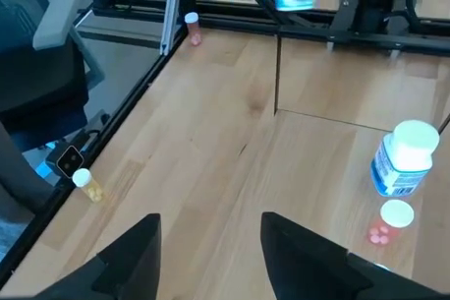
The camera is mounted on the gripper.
Q1. To be placed on the small pink bottle at (395, 219), does the white blue-labelled bottle at (401, 163) have to go down or up in the frame?
A1. Down.

Q2. Would the gripper have to move left to line up with the white blue-labelled bottle at (401, 163)?
A2. Nope.

Q3. Looking at the image, are the gripper's fingertips to the left or to the right of the small pink bottle at (395, 219)?
A3. Left.

Q4. Moving 8 centimetres along the pointing direction, do the gripper's fingertips undershoot the white blue-labelled bottle at (401, 163)?
A4. Yep.

